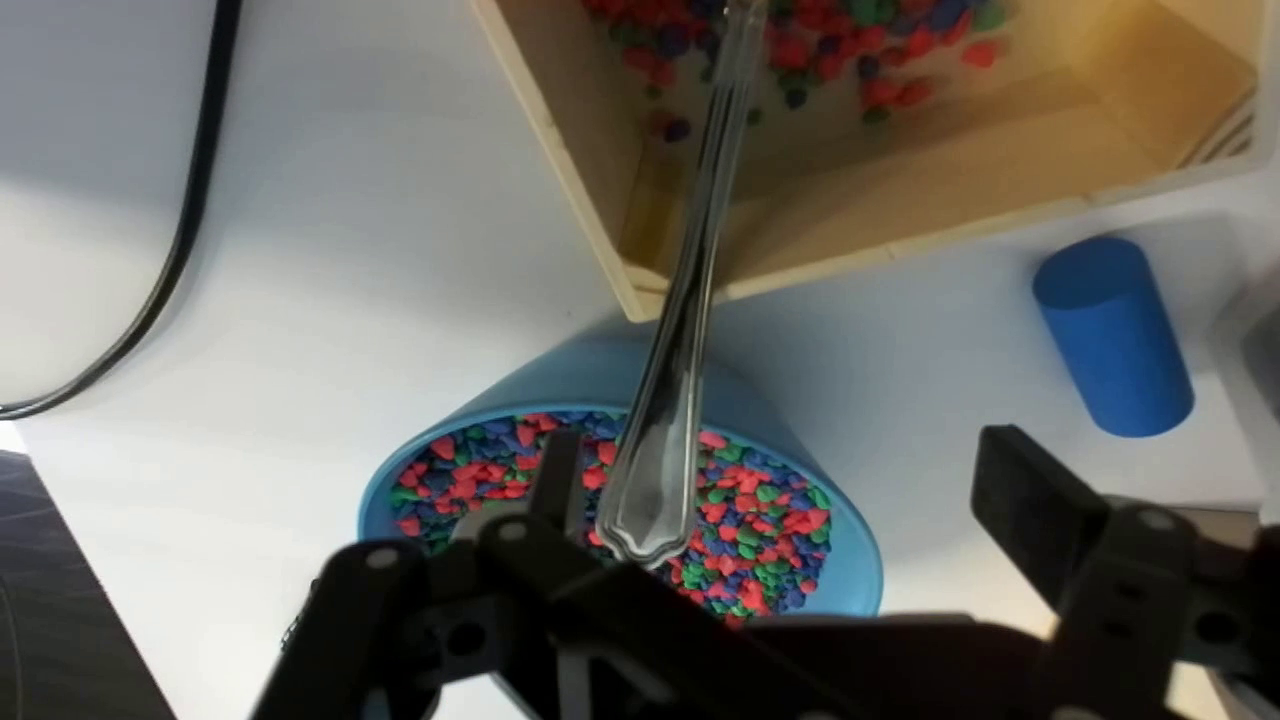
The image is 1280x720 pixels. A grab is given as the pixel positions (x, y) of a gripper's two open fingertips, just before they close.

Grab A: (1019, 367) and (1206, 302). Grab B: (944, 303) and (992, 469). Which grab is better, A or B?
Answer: A

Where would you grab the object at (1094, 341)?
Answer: [[1018, 357], [1198, 289]]

